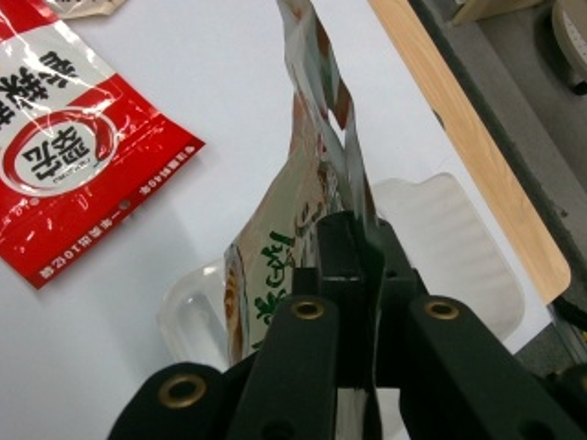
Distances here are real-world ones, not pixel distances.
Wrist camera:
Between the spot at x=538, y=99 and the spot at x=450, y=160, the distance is 138.1 cm.
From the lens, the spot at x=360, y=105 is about 41.2 cm away.
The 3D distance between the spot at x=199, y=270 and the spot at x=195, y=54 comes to 20.3 cm.
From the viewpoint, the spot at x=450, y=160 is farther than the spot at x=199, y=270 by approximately 11.9 cm.
